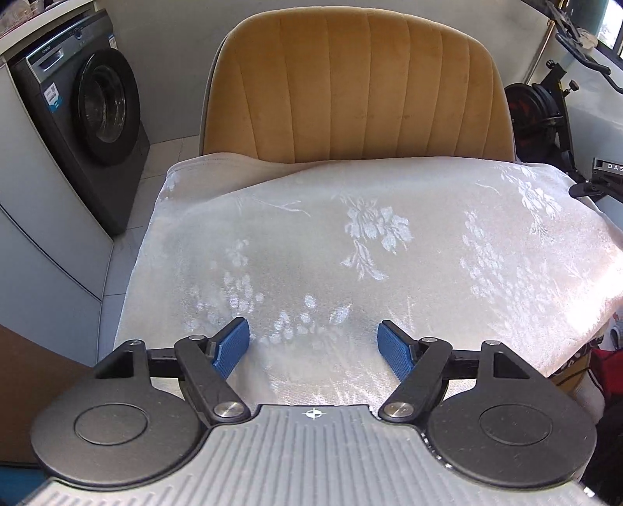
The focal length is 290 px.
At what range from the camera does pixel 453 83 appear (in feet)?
0.96

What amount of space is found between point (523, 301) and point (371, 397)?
13.9 centimetres

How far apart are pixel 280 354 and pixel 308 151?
0.770 feet

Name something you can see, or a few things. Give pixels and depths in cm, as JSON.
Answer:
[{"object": "washing machine", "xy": [86, 113], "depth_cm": 66.8}, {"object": "mustard chair", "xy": [351, 86], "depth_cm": 28.1}, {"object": "cream floral cloth", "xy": [351, 253], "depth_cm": 19.6}]

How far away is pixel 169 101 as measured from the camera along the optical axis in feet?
3.76

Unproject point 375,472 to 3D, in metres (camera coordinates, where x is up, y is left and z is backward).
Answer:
(-0.040, -0.012, -0.042)

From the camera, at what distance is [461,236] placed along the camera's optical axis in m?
0.21

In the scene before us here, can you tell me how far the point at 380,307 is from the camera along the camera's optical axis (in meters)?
0.17

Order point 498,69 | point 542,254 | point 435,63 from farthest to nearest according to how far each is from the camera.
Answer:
point 498,69
point 435,63
point 542,254

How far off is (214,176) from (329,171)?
0.11 m

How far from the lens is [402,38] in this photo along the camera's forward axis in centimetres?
25.5

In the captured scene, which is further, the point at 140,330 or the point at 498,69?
the point at 498,69

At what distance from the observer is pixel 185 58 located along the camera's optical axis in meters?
0.99

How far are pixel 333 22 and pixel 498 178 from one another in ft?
0.79

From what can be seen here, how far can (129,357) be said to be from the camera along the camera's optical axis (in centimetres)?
8.2

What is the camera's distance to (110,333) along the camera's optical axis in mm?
796

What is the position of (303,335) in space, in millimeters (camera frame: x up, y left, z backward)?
(-46, 5, -164)

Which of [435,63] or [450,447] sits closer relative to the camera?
[450,447]
